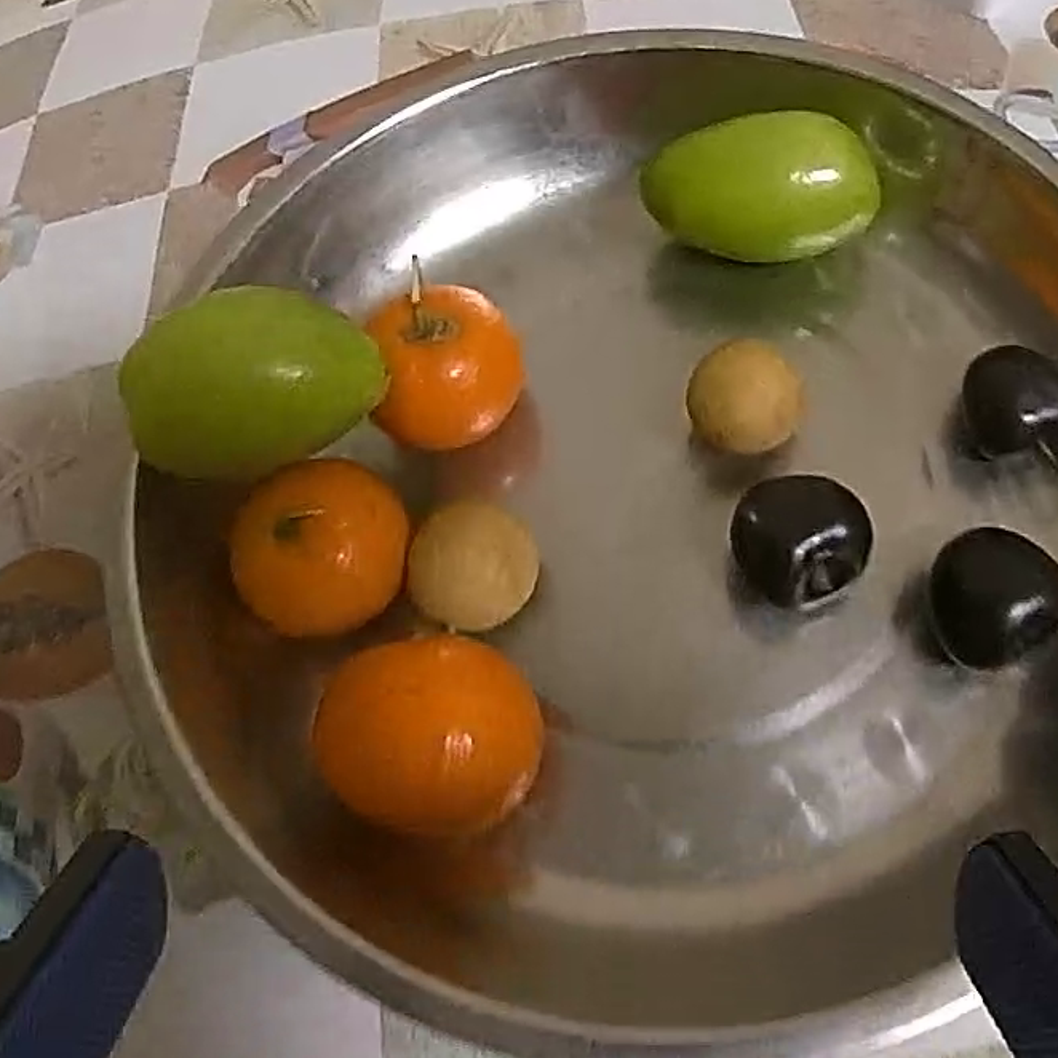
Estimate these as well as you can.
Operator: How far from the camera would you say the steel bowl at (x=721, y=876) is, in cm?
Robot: About 18.0cm from the camera.
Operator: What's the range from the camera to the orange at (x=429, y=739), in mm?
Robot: Roughly 163mm from the viewpoint.
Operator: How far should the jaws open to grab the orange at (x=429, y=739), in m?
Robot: My estimate is 0.041m.
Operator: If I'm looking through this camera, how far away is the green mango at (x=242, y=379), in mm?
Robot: That's 175mm.
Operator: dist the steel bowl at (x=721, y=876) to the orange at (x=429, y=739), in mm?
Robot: Around 63mm.
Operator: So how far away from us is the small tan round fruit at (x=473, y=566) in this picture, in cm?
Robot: That's 18.8cm.
